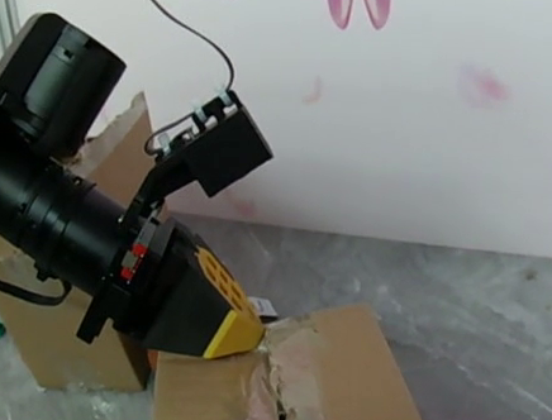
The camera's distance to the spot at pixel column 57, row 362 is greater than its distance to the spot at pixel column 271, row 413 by 22 centimeters.
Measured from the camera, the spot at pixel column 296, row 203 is 70 centimeters away.
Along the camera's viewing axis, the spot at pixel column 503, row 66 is 50 centimeters out.
